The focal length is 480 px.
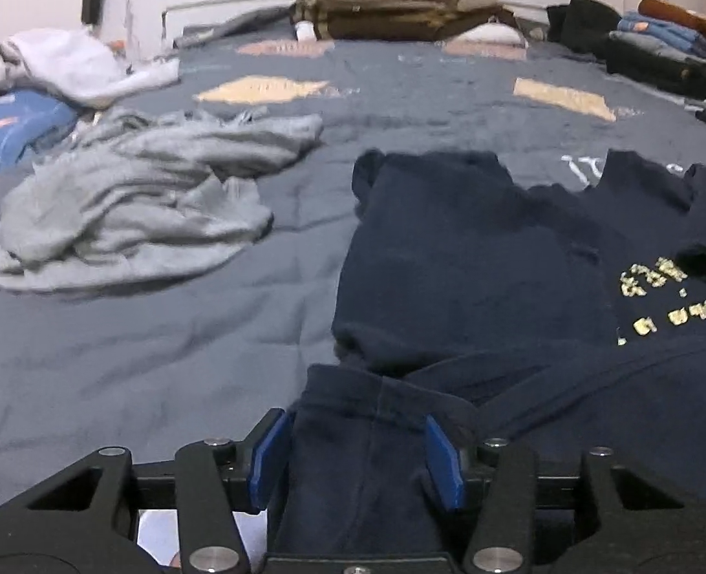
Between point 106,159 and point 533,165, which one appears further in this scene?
point 533,165

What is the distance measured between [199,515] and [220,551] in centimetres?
1.2

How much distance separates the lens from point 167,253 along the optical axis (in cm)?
29.9

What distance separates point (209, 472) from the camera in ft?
0.289

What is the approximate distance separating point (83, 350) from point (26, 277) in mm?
105

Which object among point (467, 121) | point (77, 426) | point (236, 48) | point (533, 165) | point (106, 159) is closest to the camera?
point (77, 426)

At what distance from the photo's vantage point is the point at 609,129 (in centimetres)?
63.8

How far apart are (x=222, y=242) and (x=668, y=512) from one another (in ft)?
0.982

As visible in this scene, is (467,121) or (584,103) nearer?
(467,121)

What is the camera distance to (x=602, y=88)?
3.075 feet

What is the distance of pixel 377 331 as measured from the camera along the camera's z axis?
8.73 inches

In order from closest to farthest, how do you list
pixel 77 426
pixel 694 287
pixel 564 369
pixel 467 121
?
pixel 564 369, pixel 77 426, pixel 694 287, pixel 467 121

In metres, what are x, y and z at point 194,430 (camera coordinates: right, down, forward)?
(-0.070, 0.062, 0.197)

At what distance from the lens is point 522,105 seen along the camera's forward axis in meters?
0.710

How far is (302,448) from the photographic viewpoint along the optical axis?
0.527 ft

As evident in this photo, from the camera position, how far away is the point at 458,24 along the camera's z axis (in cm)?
130.3

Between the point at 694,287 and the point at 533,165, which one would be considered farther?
the point at 533,165

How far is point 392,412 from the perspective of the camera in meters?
0.167

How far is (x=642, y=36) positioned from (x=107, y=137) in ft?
4.041

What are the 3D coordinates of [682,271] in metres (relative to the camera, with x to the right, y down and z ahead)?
(0.221, -0.012, 0.270)

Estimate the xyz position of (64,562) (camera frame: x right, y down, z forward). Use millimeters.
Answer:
(-42, 39, 52)

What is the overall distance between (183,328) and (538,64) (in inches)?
47.31

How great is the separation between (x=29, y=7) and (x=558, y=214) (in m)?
2.110
